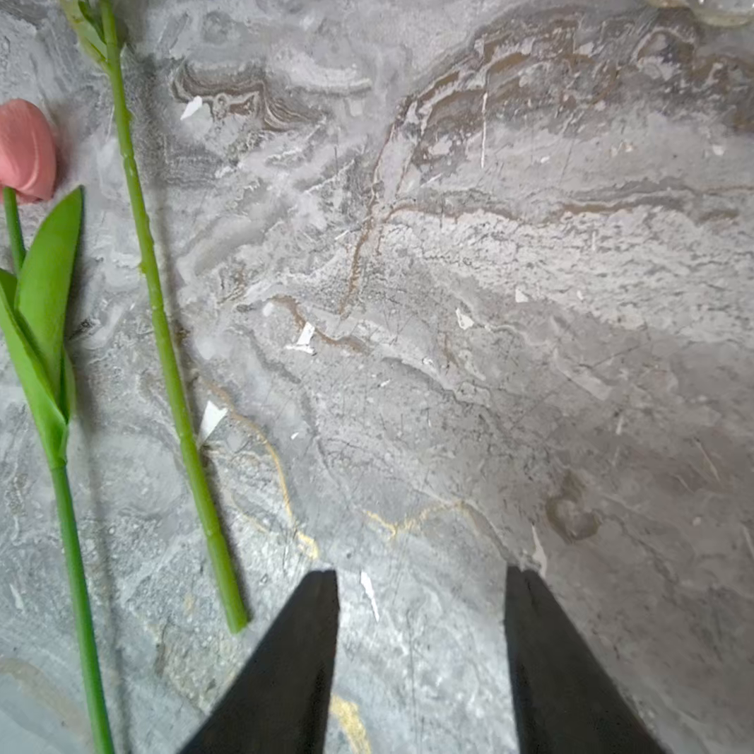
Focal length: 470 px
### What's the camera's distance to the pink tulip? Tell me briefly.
Somewhere near 213 millimetres.

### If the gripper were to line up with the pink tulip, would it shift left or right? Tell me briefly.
I'd say left.

